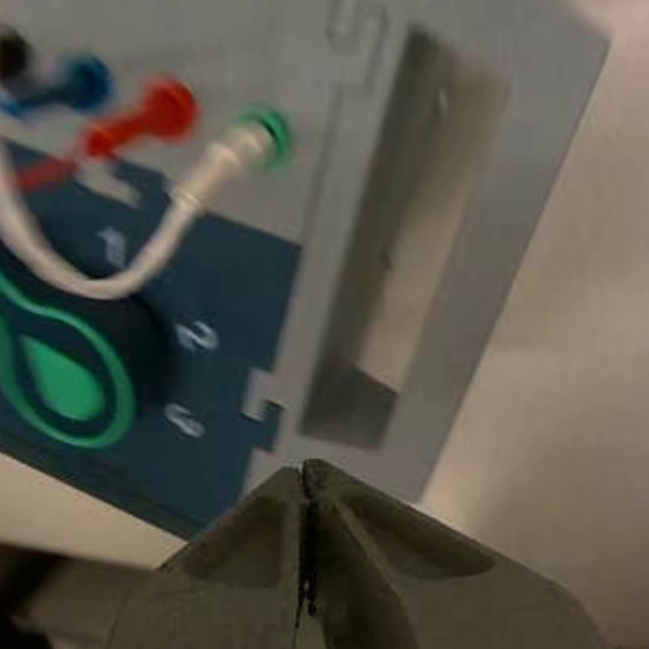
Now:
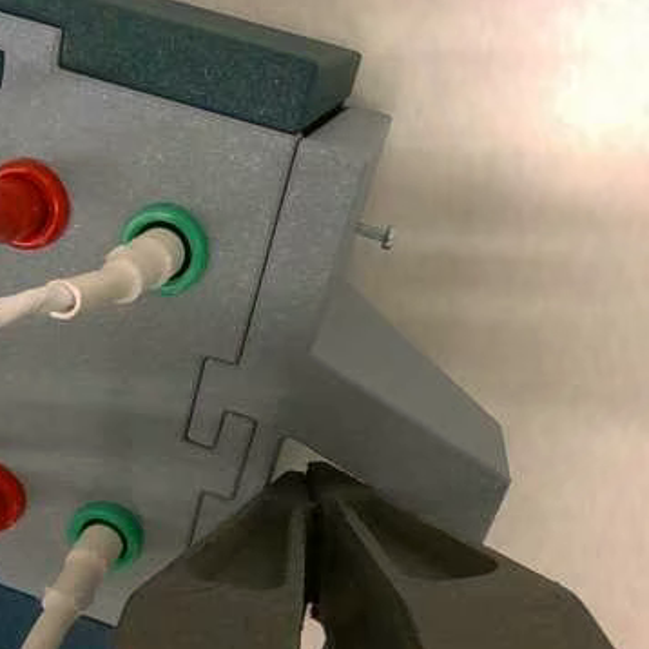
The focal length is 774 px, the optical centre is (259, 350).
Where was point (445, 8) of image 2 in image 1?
out of view
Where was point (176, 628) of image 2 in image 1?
on the gripper
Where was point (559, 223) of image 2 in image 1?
out of view
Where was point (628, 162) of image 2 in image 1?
out of view
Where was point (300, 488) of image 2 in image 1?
on the gripper
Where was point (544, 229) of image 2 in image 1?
out of view
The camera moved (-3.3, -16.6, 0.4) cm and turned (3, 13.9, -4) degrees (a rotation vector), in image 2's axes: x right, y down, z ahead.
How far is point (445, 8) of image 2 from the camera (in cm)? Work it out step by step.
Same point in image 1: out of view, so can't triangulate
Estimated depth ≈ 17.4 cm
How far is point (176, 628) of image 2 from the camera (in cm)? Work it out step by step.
Same point in image 1: it moves with the camera, so can't triangulate
Estimated depth ≈ 7.7 cm
